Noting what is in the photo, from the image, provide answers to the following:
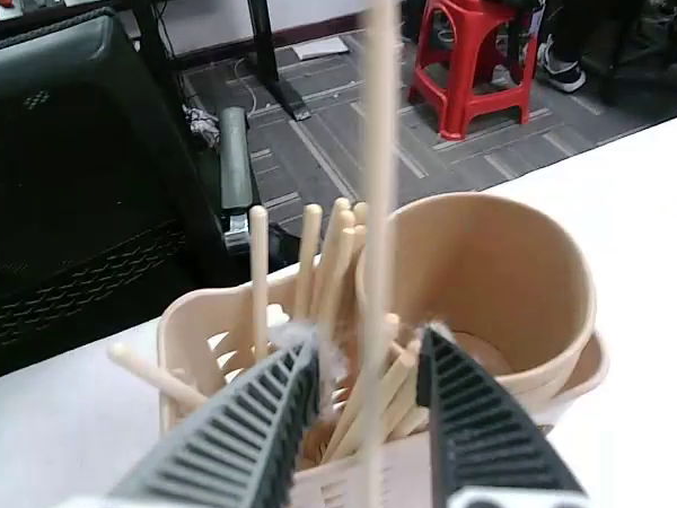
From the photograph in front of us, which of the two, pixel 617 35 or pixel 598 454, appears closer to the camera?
pixel 598 454

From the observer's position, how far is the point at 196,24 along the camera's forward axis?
1796 millimetres

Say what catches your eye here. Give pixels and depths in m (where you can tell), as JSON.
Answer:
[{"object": "red stool", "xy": [483, 47]}, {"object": "cups", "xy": [495, 285]}, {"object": "dark chair", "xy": [89, 172], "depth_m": 0.383}]

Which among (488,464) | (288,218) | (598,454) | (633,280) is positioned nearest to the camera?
(488,464)

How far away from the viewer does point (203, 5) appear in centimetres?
176.3

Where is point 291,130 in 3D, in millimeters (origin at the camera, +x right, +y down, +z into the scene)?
(-148, -391, 1616)

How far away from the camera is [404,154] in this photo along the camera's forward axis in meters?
1.512

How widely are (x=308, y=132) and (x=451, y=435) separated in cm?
157.5

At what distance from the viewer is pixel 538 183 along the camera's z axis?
0.417 meters

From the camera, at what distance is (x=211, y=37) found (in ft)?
6.064

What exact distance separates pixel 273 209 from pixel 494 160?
657 millimetres

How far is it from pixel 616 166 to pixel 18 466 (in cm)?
47.4

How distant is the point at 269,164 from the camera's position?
1520mm

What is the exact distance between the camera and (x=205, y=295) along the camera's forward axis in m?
0.196

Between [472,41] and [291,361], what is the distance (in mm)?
1436

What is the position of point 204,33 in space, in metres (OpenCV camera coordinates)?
(-0.479, -0.790, 1.827)

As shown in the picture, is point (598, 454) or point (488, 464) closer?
point (488, 464)

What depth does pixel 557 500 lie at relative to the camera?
75 mm
